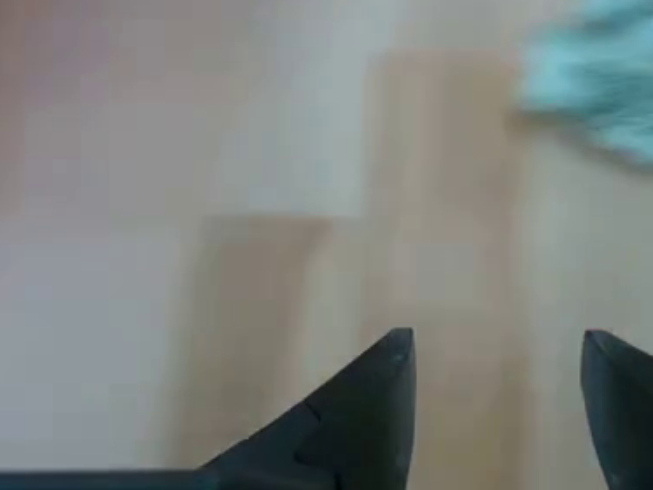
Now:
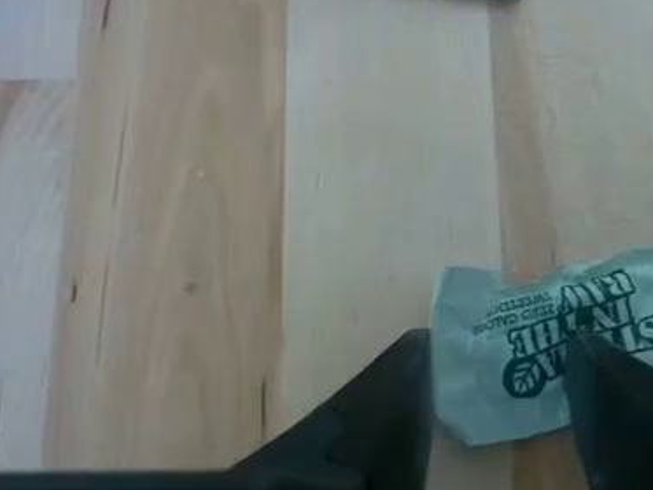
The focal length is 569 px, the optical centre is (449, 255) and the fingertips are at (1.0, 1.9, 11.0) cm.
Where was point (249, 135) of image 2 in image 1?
[496, 275]
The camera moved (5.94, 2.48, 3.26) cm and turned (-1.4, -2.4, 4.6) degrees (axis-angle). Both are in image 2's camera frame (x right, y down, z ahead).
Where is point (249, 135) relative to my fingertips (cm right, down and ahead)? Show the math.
Same point in image 1: (496, 275)
Lens distortion: small
With the camera's turn undone = (496, 275) rotated by (1.4, 2.4, -4.6) degrees = (521, 256)
Shift in x = 521 - 249 = 272 px
Pixels from centre = 521 - 449 = 72 px
Depth = (focal length × move right - pixels from centre × move ahead) / shift = (569 × 5.94 - 72 × 3.26) / 272 = (3379.86 - 234.72) / 272 = 3145.14 / 272 = 11.6 cm
Right of the camera = (x - centre x) × depth / focal length = (249 - 449) × 11.6 / 569 = -4.1 cm
Down from the camera = (y - centre y) × depth / focal length = (135 - 255) × 11.6 / 569 = -2.4 cm
From the fingertips = (right, down, depth) - fingertips = (-4.1, -2.4, 11.6) - (1.0, 1.9, 11.0) = (-5.1, -4.3, 0.6) cm
Between the fingers? no
